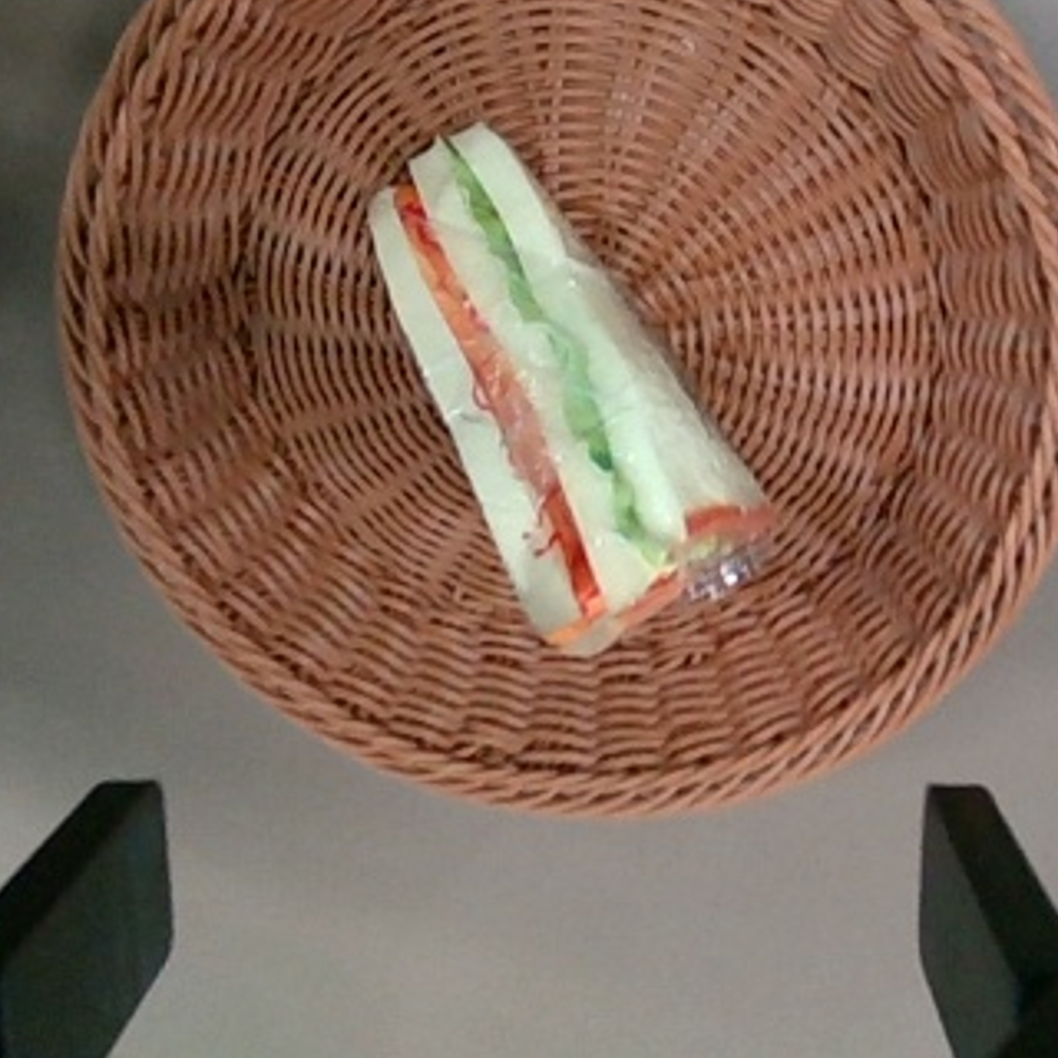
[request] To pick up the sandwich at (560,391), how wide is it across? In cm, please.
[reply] Somewhere near 5.7 centimetres.
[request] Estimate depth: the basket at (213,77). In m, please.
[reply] 0.355 metres.
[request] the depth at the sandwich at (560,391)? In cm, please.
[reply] It's about 32.0 centimetres away.
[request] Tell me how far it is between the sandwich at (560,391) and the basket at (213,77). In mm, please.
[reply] I get 136 millimetres.
